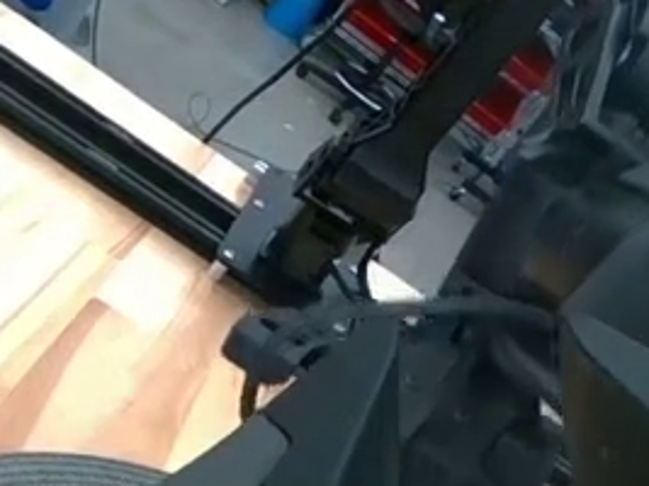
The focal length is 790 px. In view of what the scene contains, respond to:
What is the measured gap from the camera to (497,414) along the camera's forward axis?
0.26m

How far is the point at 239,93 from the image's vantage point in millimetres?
3411

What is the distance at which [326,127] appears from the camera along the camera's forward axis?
3.81 metres

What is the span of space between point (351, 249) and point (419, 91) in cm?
15.9

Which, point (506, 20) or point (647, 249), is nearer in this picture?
point (647, 249)

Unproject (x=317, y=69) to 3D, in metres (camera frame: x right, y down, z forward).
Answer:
(-0.028, -0.882, 3.994)

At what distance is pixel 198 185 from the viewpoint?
0.70 m

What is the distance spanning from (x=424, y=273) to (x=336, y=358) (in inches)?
120.69

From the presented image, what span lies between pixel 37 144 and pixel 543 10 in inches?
15.57

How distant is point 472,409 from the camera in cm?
25.8

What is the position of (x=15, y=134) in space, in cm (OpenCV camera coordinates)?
(-23.4, -8.3, 62.7)

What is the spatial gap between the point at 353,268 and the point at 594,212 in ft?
1.53

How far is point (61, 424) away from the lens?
0.45 m

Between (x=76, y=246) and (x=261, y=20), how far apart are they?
4009 mm

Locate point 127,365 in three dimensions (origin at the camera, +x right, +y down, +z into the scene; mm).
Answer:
(-121, 76, 509)

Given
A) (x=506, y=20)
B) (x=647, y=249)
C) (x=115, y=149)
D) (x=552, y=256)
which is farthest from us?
(x=115, y=149)

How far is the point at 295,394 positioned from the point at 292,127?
349.2 cm

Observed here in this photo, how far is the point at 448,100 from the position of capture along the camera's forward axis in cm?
55.7

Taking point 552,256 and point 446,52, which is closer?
point 552,256

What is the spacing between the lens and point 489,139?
13.625 ft

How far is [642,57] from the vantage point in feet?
0.89

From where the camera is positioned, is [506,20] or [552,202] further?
[506,20]

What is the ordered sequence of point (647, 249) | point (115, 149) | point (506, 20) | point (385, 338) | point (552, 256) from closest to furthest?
point (385, 338) < point (647, 249) < point (552, 256) < point (506, 20) < point (115, 149)
